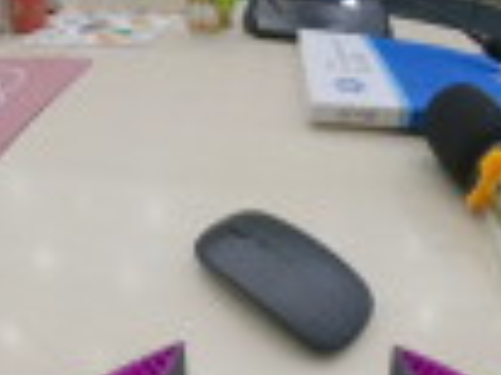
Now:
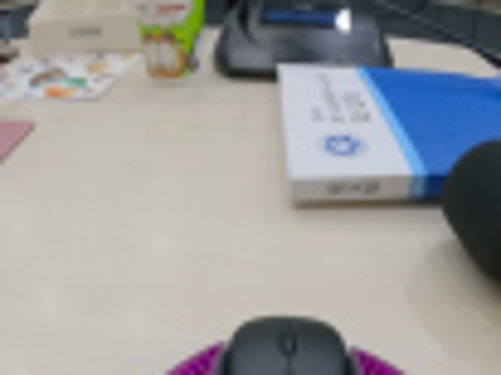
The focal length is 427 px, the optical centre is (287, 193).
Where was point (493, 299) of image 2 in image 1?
[459, 198]
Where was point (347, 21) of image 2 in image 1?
[356, 0]
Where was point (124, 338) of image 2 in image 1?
[186, 201]
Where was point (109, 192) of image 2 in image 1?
[166, 110]
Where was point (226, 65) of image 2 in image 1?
[254, 27]
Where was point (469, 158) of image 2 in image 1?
[441, 94]
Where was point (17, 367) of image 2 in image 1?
[96, 222]
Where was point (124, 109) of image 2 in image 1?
[169, 54]
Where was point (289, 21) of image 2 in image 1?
out of view
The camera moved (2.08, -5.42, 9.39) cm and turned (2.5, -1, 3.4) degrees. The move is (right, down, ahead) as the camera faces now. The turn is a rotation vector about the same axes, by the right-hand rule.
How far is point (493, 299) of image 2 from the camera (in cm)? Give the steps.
In image 1: (459, 198)
Lens distortion: too large to triangulate
Depth ≈ 23.3 cm
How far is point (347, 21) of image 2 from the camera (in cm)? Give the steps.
In image 1: (356, 0)
Lens distortion: too large to triangulate
Depth ≈ 49.0 cm
